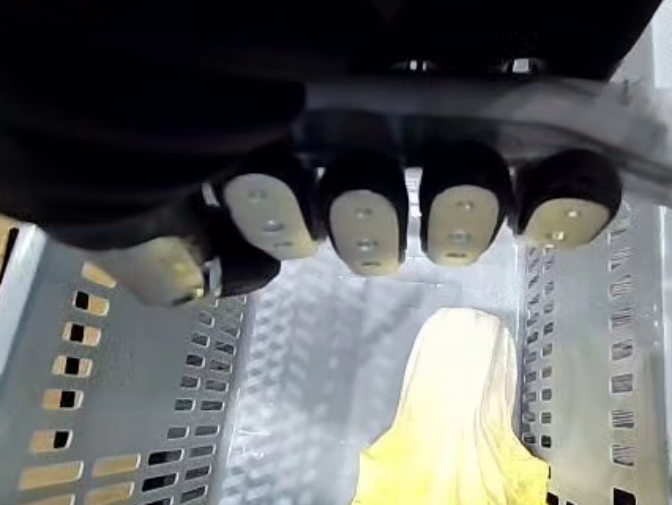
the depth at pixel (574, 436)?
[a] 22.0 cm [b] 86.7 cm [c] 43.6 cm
a
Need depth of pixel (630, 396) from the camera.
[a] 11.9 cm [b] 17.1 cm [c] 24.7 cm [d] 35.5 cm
b
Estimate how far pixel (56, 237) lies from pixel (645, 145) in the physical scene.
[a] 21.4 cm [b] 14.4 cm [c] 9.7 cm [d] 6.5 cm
c
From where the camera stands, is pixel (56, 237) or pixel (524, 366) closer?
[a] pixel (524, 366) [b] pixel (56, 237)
b
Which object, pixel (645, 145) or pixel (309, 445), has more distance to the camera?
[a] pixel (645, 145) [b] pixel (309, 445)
b
